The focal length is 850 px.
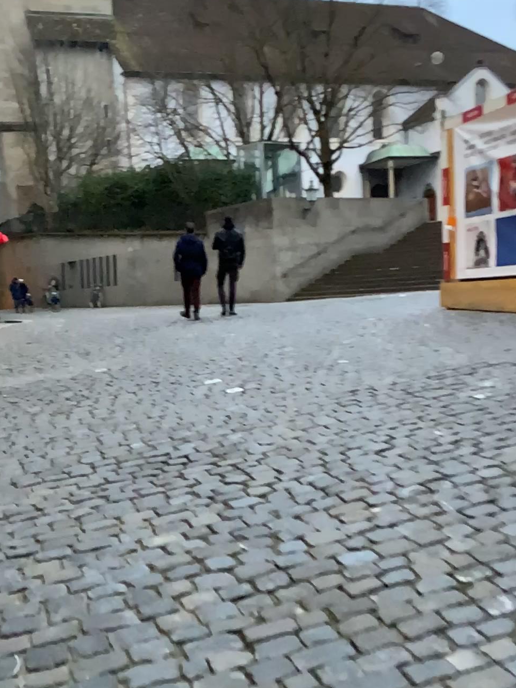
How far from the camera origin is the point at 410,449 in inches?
178

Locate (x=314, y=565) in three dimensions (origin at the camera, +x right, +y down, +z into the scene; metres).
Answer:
(0.22, 0.84, 3.19)

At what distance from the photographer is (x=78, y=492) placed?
4418 millimetres

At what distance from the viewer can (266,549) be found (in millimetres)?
3398

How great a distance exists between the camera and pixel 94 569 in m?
3.37

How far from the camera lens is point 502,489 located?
12.4 ft

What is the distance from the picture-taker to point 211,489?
423 centimetres

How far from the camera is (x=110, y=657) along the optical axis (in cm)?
265

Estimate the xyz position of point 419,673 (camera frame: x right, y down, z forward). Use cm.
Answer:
(45, 93, 237)

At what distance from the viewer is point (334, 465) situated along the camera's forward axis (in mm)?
4399

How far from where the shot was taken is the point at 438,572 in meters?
3.01
